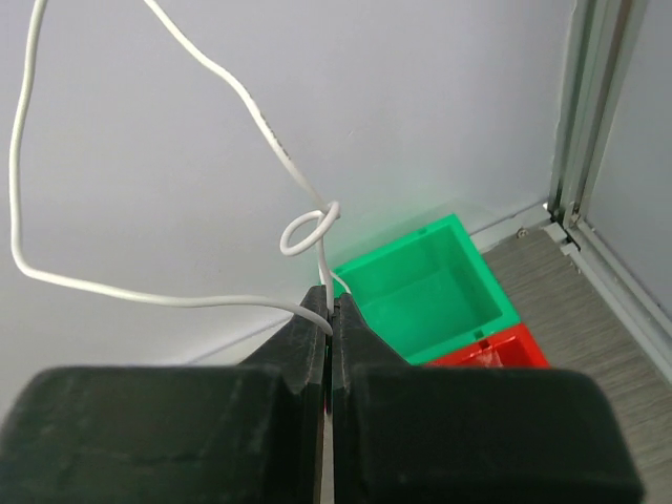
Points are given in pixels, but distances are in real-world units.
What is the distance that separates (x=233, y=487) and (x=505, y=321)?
0.331 m

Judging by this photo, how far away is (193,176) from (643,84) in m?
0.337

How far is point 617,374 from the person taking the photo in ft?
1.154

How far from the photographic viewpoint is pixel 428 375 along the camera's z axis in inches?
1.37

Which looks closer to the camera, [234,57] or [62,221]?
[234,57]

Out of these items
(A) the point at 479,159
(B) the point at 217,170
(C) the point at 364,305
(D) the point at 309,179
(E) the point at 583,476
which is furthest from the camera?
(C) the point at 364,305

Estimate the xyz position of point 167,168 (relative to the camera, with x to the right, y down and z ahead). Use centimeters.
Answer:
(-12.4, -6.0, 29.8)

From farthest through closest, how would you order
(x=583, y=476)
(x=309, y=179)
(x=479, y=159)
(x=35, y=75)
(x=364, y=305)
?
(x=364, y=305) → (x=479, y=159) → (x=309, y=179) → (x=35, y=75) → (x=583, y=476)

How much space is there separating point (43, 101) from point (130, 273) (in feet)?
0.555

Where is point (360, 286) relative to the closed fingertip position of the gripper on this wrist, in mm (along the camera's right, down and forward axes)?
(27, 18, 278)

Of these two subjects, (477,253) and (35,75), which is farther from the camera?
(477,253)

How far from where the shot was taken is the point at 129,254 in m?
0.351

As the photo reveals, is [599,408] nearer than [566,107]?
Yes

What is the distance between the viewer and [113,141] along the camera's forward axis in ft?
0.887

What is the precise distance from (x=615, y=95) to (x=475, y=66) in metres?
0.120

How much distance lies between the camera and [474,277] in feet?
1.229

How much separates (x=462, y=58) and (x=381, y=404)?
31.7 cm

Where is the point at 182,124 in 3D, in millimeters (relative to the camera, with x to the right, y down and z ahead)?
(-104, -85, 275)

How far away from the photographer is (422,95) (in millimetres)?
311

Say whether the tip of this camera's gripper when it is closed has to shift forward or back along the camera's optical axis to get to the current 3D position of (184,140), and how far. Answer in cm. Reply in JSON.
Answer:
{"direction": "forward", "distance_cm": 13.5}

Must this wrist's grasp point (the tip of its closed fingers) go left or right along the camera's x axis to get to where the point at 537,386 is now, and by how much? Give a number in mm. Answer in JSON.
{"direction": "right", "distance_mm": 19}

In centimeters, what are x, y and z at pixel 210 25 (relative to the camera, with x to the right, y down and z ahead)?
(-7.3, -13.0, 23.4)

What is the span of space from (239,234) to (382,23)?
8.13 inches

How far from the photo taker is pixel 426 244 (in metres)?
0.401

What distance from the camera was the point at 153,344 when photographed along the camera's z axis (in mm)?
467

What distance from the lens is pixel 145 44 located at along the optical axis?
23.2 cm

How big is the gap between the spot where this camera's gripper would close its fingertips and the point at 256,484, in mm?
116
